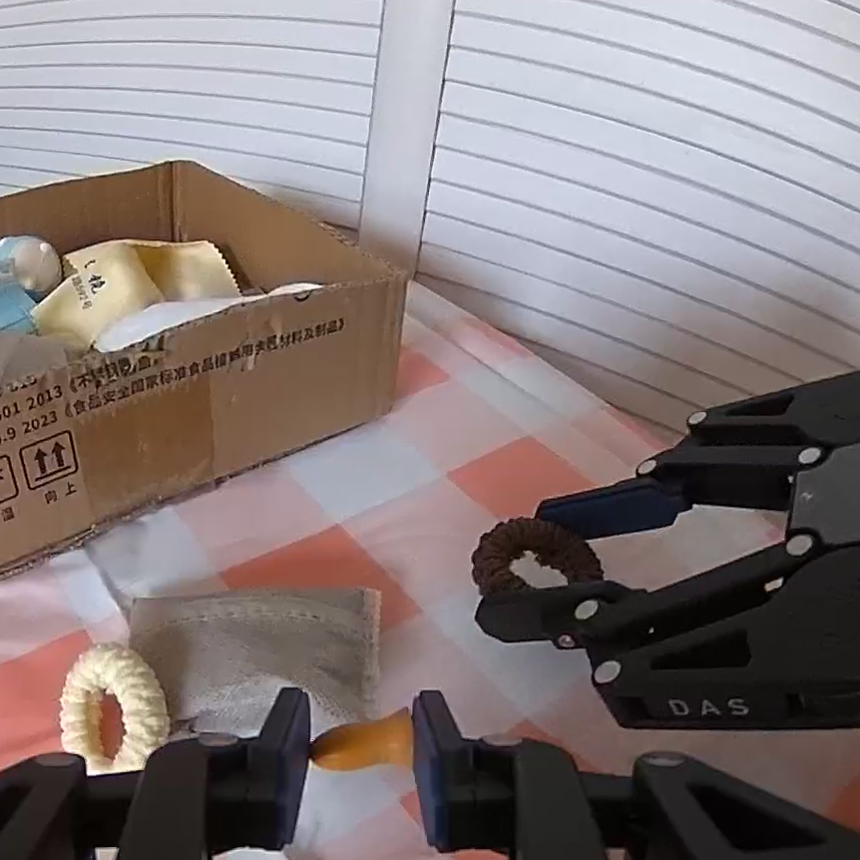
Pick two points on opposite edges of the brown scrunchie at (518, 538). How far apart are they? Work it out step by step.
Physical size ≈ 4.1 cm
Opposite edges: (471, 561), (587, 545)
Size in the image = √((587 − 471)² + (561 − 545)²) = 117 px
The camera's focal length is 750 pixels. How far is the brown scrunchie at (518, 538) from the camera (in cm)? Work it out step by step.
Depth = focal length × physical size ÷ size in the image = 750 × 4.1 ÷ 117 = 26.3 cm
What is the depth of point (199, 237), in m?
0.459
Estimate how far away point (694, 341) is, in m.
0.459
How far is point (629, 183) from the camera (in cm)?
42.1
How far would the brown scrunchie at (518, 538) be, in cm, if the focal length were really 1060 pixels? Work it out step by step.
Depth = focal length × physical size ÷ size in the image = 1060 × 4.1 ÷ 117 = 37.1 cm
